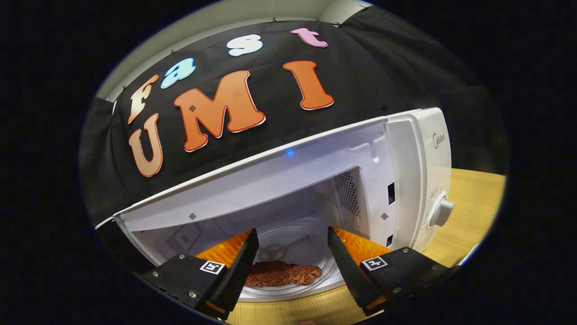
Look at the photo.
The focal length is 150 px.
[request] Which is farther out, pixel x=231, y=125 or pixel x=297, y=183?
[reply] Pixel x=231, y=125
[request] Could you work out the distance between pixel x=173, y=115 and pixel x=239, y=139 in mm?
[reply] 376 mm
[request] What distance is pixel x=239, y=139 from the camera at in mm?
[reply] 517 mm
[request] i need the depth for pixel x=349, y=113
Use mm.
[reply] 566 mm
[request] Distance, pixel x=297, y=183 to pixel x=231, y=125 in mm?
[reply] 504 mm
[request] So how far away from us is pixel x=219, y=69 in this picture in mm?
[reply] 467 mm
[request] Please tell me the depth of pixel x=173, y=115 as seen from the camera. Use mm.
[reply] 462 mm
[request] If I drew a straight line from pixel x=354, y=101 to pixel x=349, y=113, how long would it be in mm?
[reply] 84 mm
